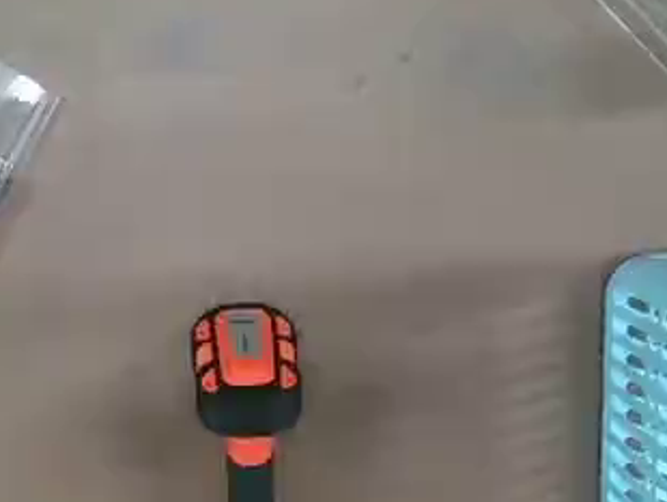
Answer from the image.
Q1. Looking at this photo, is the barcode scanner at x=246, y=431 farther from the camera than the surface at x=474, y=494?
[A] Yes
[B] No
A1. B

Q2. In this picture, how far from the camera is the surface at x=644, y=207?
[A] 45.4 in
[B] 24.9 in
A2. B

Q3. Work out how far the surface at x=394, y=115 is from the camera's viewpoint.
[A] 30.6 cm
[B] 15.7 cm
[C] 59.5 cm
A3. C

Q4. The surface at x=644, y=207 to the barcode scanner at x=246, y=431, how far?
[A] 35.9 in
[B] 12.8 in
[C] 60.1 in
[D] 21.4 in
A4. B

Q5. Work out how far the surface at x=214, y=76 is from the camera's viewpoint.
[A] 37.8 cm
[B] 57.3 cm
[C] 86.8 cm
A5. B

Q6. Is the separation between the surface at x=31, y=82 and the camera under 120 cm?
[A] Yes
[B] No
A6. A

